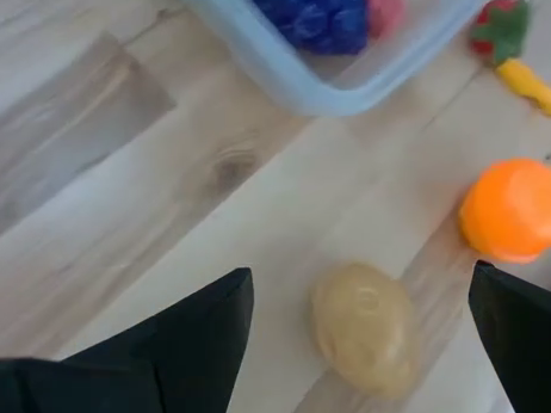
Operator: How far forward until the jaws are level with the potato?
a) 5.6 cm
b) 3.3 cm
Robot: b
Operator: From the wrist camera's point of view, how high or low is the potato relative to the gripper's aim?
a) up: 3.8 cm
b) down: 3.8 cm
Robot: b
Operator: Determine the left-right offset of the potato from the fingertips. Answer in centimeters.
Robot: right: 0.6 cm
